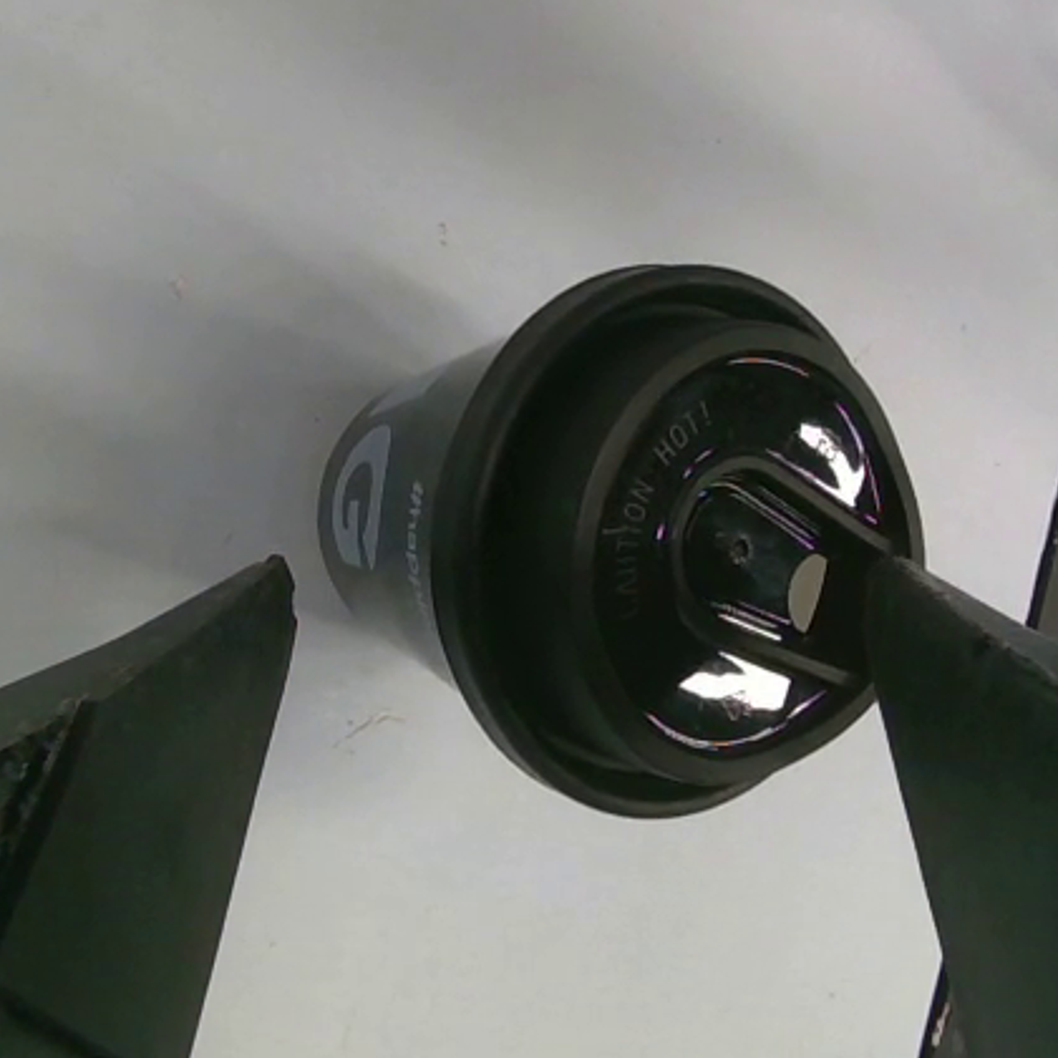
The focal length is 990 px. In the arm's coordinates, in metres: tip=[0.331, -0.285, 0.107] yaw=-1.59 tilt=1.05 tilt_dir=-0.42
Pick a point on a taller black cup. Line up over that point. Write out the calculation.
Taller black cup: at (618, 520)
Where the gripper would land: (573, 582)
Gap right in the picture ≈ -0.003 m
Gap up in the picture ≈ 0.010 m
Picture right, in the arm's axes = (cos(yaw), sin(yaw)) = (cos(-1.59), sin(-1.59)) = (-0.019, -1.000)
Picture up, in the arm's axes = (-sin(yaw), cos(yaw)) = (1.000, -0.019)
Move = gap right × picture right + gap up × picture up = -0.003 × (-0.019, -1.000) + 0.010 × (1.000, -0.019) = (0.010, 0.003) m
Goal = tip + move = (0.331, -0.285) + (0.010, 0.003) = (0.341, -0.282) m
Distance to move = √(0.010² + 0.003²) = 0.010 m
Already lined up (within 0.02 m)? 0.010 < 0.02, so yes
